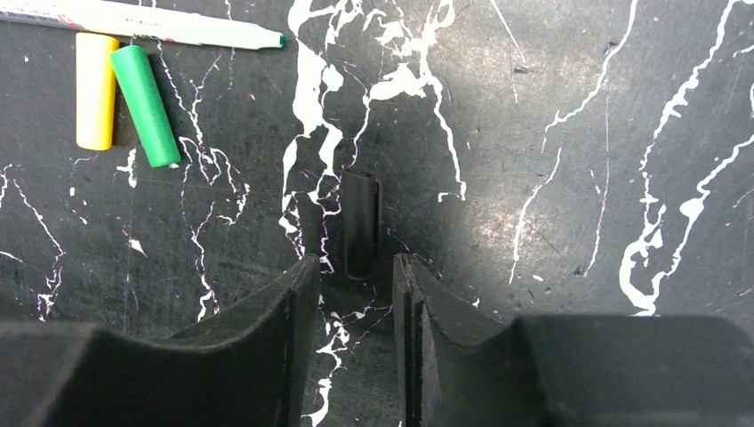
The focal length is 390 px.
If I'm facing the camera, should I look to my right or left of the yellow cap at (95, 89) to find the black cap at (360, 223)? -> Left.
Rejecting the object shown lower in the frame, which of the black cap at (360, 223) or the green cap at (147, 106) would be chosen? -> The green cap.
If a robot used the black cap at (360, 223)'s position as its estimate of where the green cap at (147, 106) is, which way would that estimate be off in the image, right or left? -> Right.
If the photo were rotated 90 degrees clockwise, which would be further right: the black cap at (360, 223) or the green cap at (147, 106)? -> The green cap.
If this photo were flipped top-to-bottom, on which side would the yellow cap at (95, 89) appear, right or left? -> Left.
